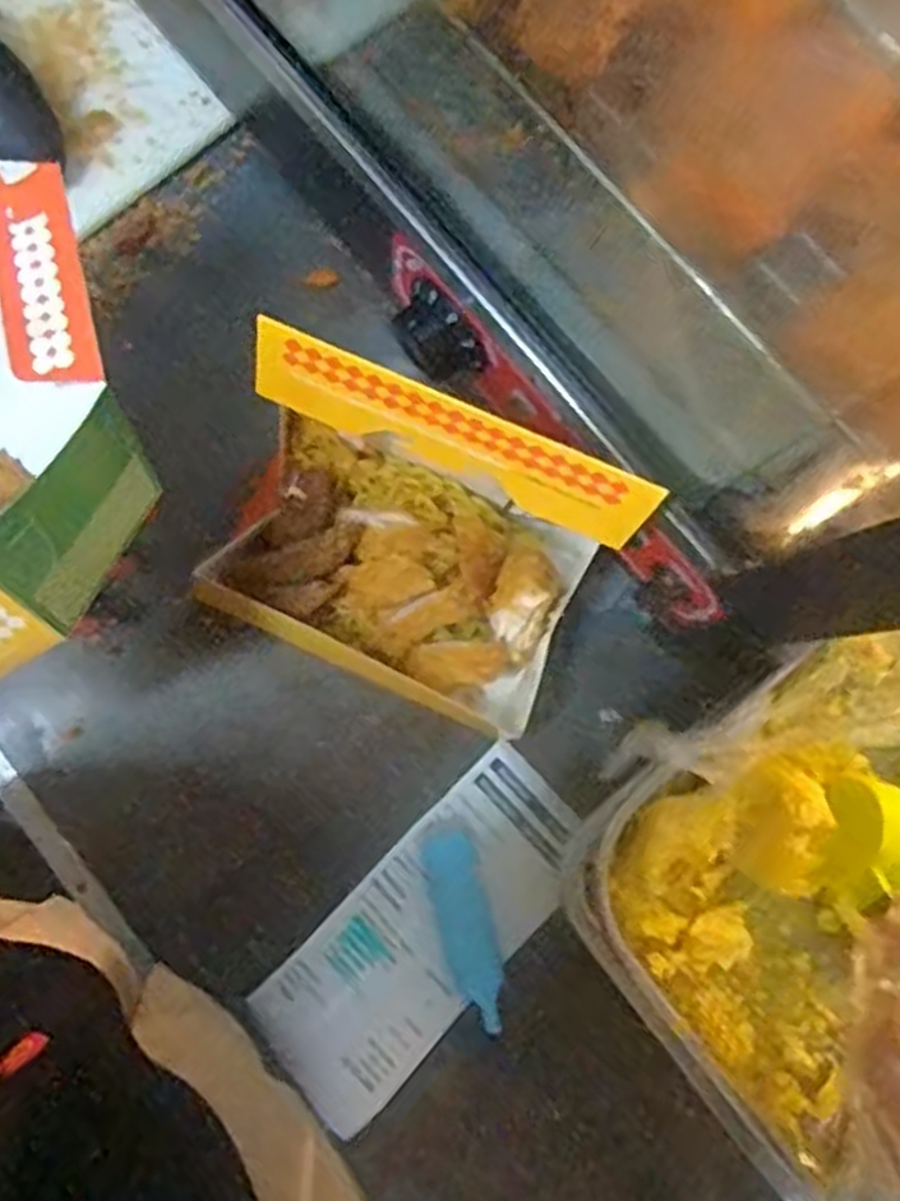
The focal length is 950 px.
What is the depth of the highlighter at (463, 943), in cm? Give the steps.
Endpoints: (439, 827), (494, 1035)
Real size ≈ 10.8 cm
Size in the image = √((494 − 439)² + (1035 − 827)²) = 215 px
Distance from the camera = focal length × real size / size in the image = 950 × 10.8 / 215 = 47.7 cm
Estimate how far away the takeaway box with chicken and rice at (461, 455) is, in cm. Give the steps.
Endpoints: (254, 323), (665, 500)
Real size ≈ 20.5 cm
Size in the image = √((665 − 254)² + (500 − 323)²) = 447 px
Distance from the camera = focal length × real size / size in the image = 950 × 20.5 / 447 = 43.6 cm
